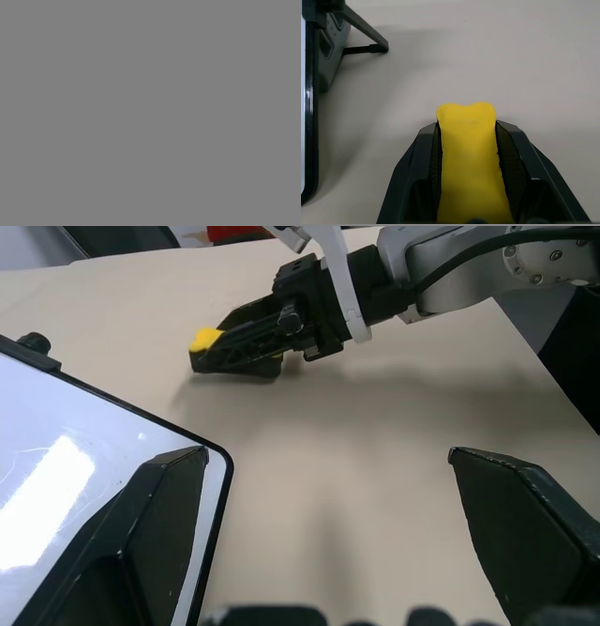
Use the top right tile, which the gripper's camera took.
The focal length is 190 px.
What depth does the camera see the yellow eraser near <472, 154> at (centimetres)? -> It's 8.7 cm away.
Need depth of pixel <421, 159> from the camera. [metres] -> Pixel <421, 159> sits about 0.066 m away.
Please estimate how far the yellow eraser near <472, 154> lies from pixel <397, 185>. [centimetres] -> 3.9 cm
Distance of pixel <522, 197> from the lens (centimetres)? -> Estimated at 6.3 cm.
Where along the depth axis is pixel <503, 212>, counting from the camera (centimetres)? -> Estimated at 7.3 cm.
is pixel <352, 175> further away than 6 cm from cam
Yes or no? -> yes
